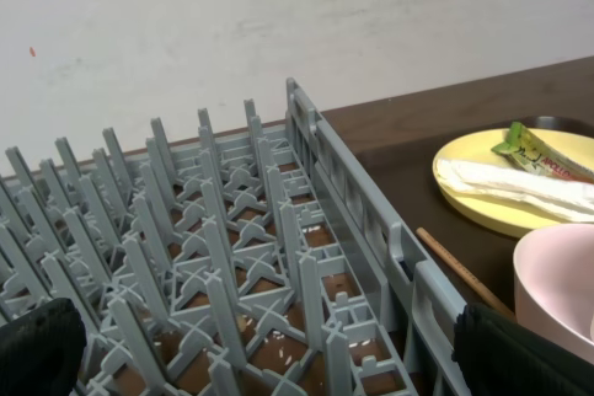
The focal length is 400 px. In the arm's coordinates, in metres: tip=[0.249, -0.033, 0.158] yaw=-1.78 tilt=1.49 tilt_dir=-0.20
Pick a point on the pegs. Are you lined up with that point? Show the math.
Pegs: at (138, 204)
Where the gripper would land if lowered straight down: below the image
Offset right in the image ≈ -0.116 m
Offset up in the image ≈ 0.196 m
Image right, in the arm's axes = (cos(yaw), sin(yaw)) = (cos(-1.78), sin(-1.78)) = (-0.208, -0.978)
Image up, in the arm's axes = (-sin(yaw), cos(yaw)) = (0.978, -0.208)
Move = offset right × image right + offset up × image up = -0.116 × (-0.208, -0.978) + 0.196 × (0.978, -0.208) = (0.216, 0.073) m
Goal = tip + move = (0.249, -0.033) + (0.216, 0.073) = (0.465, 0.040) m
Length of the move = √(0.216² + 0.073²) = 0.228 m
Lined up (within 0.02 m)? 0.228 ≥ 0.02, so no
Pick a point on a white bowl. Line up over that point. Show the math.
White bowl: at (555, 279)
Where the gripper would land if lowered straight down: below the image
Offset right in the image ≈ 0.178 m
Offset up in the image ≈ 0.134 m
Image right, in the arm's axes = (cos(yaw), sin(yaw)) = (cos(-1.78), sin(-1.78)) = (-0.208, -0.978)
Image up, in the arm's axes = (-sin(yaw), cos(yaw)) = (0.978, -0.208)
Move = offset right × image right + offset up × image up = 0.178 × (-0.208, -0.978) + 0.134 × (0.978, -0.208) = (0.094, -0.202) m
Goal = tip + move = (0.249, -0.033) + (0.094, -0.202) = (0.343, -0.235) m
Length of the move = √(0.094² + (-0.202)²) = 0.223 m
Lined up already (within 0.02 m)? 0.223 ≥ 0.02, so no
